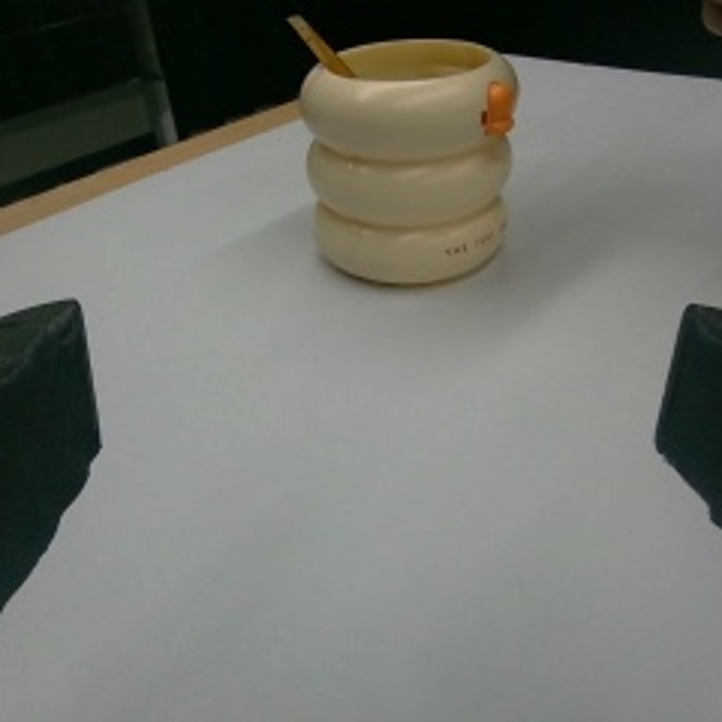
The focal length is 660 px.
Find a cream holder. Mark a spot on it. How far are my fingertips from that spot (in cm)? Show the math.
Where the fingertips would meet: at (389, 373), depth ≈ 11.2 cm
Cream holder: at (407, 124), depth ≈ 28.0 cm
Ahead = object depth - fingertip depth = 28.0 - 11.2 = 16.8 cm
Right of the fingertips ≈ 2.3 cm
Down from the fingertips ≈ -10.4 cm
Distance = √(ahead² + right² + down²) = √(16.8² + 2.3² + (-10.4)²) = 19.9 cm
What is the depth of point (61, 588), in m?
0.207
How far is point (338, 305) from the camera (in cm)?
32.8
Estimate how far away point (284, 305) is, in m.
0.332
